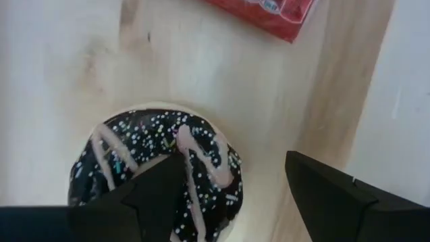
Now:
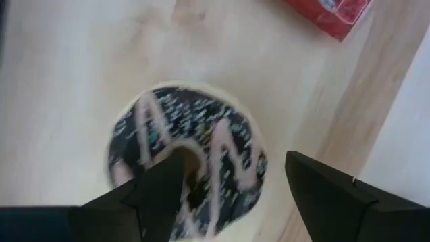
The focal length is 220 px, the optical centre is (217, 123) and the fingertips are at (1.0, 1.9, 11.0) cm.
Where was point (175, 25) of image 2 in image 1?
[123, 52]
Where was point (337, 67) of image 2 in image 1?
[296, 68]
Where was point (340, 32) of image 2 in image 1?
[289, 34]
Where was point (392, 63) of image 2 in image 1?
[356, 56]
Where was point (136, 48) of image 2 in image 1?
[87, 82]
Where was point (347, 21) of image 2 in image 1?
[295, 21]
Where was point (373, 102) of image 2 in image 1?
[343, 100]
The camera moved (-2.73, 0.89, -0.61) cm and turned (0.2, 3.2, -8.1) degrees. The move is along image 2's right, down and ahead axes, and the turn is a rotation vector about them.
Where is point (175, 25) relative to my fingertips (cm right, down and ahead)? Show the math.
In image 1: (123, 52)
Lens distortion: small
Without the rotation = (123, 52) rotated by (-0.2, -3.2, 8.1) degrees = (120, 37)
Disparity in x = 120 - 175 = -55 px
Pixels from centre = 120 - 217 = -97 px
Depth = (focal length * move right - pixels from centre * move ahead) / disparity = (220 * (-2.73) - (-97) * (-0.61)) / (-55) = (-600.6 - 59.17) / (-55) = -659.77 / (-55) = 12.0 cm
Right of the camera = (x - centre x) * depth / focal length = (175 - 217) * 12.0 / 220 = -2.3 cm
Down from the camera = (y - centre y) * depth / focal length = (25 - 123) * 12.0 / 220 = -5.3 cm
Offset = (right, down, depth) - fingertips = (-2.3, -5.3, 12.0) - (1.0, 1.9, 11.0) = (-3.3, -7.2, 1.0) cm
If I closed now, would that point be between the fingertips? no
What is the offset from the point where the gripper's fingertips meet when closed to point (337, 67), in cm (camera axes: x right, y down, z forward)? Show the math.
In image 1: (296, 68)
Lens distortion: small
Without the rotation = (296, 68) rotated by (-0.2, -3.2, 8.1) degrees = (289, 80)
Disparity in x = 289 - 337 = -48 px
Pixels from centre = 289 - 217 = 72 px
Depth = (focal length * move right - pixels from centre * move ahead) / disparity = (220 * (-2.73) - 72 * (-0.61)) / (-48) = (-600.6 - (-43.92)) / (-48) = -556.68 / (-48) = 11.6 cm
Right of the camera = (x - centre x) * depth / focal length = (337 - 217) * 11.6 / 220 = 6.3 cm
Down from the camera = (y - centre y) * depth / focal length = (67 - 123) * 11.6 / 220 = -3.0 cm
Offset = (right, down, depth) - fingertips = (6.3, -3.0, 11.6) - (1.0, 1.9, 11.0) = (5.3, -4.9, 0.6) cm
If I closed now, would that point be between the fingertips? no
